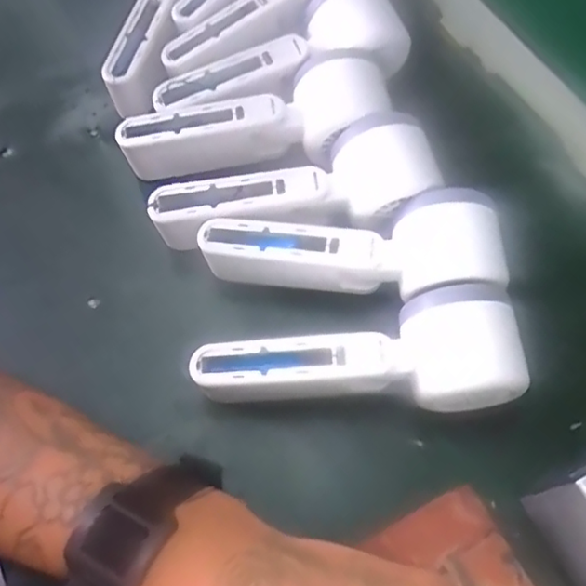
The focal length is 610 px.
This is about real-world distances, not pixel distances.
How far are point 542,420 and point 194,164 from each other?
0.251 meters

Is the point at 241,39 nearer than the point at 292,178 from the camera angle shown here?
No

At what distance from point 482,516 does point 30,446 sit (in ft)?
0.657

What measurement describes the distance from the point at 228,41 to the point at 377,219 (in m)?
0.152

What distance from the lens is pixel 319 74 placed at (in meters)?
0.352

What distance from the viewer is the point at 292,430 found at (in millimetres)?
333

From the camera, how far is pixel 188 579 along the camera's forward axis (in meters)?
0.222

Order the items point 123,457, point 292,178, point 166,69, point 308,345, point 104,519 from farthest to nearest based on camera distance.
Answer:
point 166,69 > point 292,178 > point 308,345 > point 123,457 > point 104,519

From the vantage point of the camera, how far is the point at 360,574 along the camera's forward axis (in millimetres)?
224

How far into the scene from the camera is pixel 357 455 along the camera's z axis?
33.0 cm

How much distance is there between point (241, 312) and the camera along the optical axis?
1.259 feet

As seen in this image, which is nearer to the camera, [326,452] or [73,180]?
[326,452]

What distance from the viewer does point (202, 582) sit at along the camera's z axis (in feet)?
0.724

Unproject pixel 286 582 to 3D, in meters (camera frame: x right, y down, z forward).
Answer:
(-0.002, 0.105, 0.220)

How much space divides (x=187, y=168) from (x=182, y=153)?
1.5 cm

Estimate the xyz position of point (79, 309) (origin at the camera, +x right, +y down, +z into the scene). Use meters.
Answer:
(-0.125, 0.010, 0.353)

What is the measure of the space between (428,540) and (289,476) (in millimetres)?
89

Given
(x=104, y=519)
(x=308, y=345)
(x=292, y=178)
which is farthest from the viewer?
(x=292, y=178)

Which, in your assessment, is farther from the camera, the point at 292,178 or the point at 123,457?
the point at 292,178

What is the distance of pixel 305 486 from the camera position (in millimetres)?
331

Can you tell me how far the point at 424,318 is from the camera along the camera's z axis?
306 mm

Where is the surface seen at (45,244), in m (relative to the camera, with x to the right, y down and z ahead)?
(-0.151, -0.030, 0.369)

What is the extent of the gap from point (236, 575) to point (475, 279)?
0.180 m
